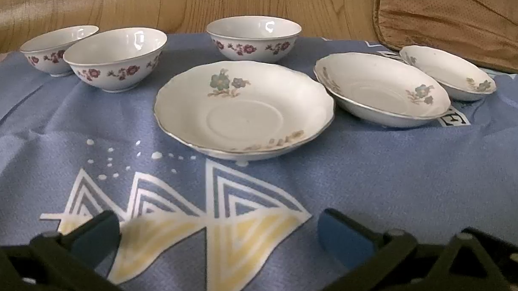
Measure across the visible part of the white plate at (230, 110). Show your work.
True span ≈ 11.0 cm
Opposite edges: (154, 110), (333, 110)
Span in the image = 333 - 154 = 179 px
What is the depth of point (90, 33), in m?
0.307
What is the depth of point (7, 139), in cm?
19.5
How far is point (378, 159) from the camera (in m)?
0.177
